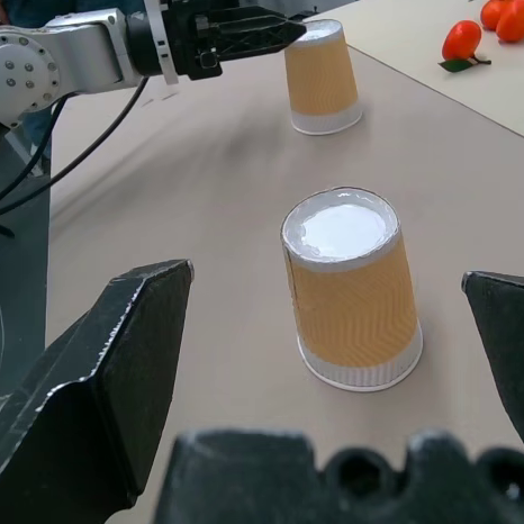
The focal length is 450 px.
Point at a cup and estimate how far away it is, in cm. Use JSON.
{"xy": [353, 294], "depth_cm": 19.2}
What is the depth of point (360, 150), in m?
0.40
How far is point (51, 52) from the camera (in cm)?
34.4
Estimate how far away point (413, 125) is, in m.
0.42
